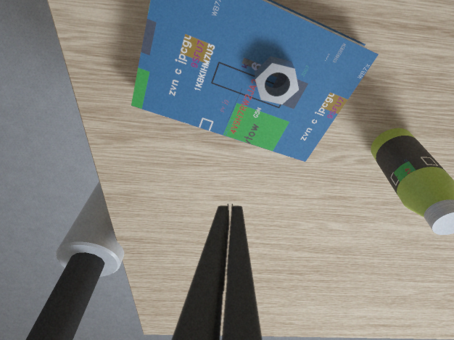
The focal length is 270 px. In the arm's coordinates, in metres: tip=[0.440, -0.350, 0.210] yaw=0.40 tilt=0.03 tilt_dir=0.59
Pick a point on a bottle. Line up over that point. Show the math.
Bottle: at (420, 180)
Where the gripper would land: (235, 98)
Error right in the image ≈ 0.163 m
Error up in the image ≈ -0.060 m
Image right, in the arm's axes = (cos(yaw), sin(yaw)) = (cos(0.40), sin(0.40)) = (0.921, 0.389)
Image up, in the arm's axes = (-sin(yaw), cos(yaw)) = (-0.389, 0.921)
Move = error right * image right + error up * image up = 0.163 * (0.921, 0.389) + (-0.060) * (-0.389, 0.921) = (0.173, 0.008) m
Target = tip + move = (0.440, -0.350) + (0.173, 0.008) = (0.613, -0.342) m
Distance to move = sqrt(0.173^2 + 0.008^2) = 0.173 m
Lined up before moving (within 0.02 m)? 0.173 >= 0.02, so no
